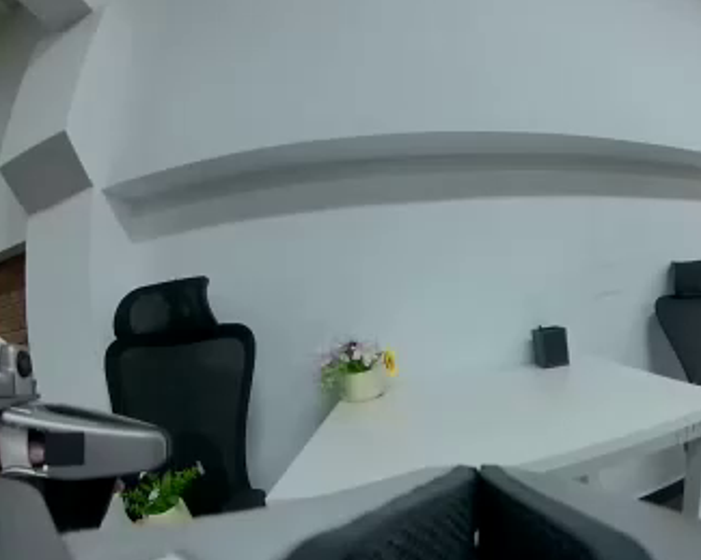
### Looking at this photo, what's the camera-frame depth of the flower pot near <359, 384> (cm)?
86.5 centimeters

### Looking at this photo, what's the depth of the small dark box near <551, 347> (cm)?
80.4 centimeters

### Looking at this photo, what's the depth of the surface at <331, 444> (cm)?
58.8 centimeters

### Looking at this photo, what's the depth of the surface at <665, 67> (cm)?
77.1 centimeters

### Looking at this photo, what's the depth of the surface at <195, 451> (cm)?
88.3 centimeters

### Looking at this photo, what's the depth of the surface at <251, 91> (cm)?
96.3 centimeters

